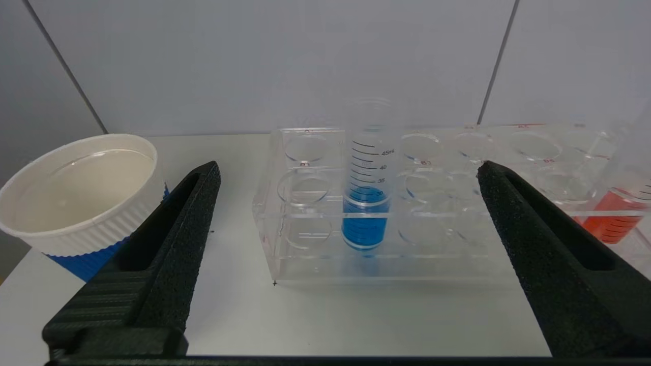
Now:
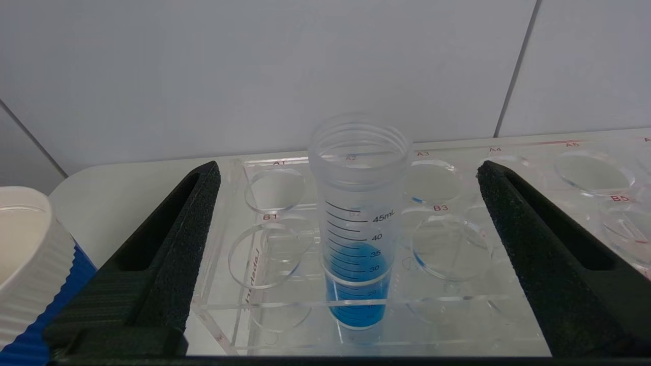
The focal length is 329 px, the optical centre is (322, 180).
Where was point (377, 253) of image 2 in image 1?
[382, 180]
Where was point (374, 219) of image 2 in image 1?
[382, 153]
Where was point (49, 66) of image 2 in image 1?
[118, 50]
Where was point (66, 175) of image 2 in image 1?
hidden
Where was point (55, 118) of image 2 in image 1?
[114, 94]
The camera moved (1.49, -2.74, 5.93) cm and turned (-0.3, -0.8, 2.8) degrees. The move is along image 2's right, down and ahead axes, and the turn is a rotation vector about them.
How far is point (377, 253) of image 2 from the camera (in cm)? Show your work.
In image 1: (382, 180)
Lens distortion: small
Without the rotation = (382, 180) rotated by (0.3, 0.8, -2.8) degrees = (387, 175)
Shift in y = 175 - 253 = -78 px
Pixels from centre = 175 - 180 = -5 px
Depth = (focal length * move down - pixels from centre * move ahead) / shift = (329 * (-2.74) - (-5) * 5.93) / (-78) = (-901.46 - (-29.65)) / (-78) = -871.81 / (-78) = 11.2 cm
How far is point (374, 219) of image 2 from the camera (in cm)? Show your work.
In image 1: (382, 153)
Lens distortion: small
Without the rotation = (382, 153) rotated by (0.3, 0.8, -2.8) degrees = (385, 148)
Shift in y = 148 - 219 = -71 px
Pixels from centre = 148 - 180 = -32 px
Depth = (focal length * move down - pixels from centre * move ahead) / shift = (329 * (-2.74) - (-32) * 5.93) / (-71) = (-901.46 - (-189.76)) / (-71) = -711.7 / (-71) = 10.0 cm
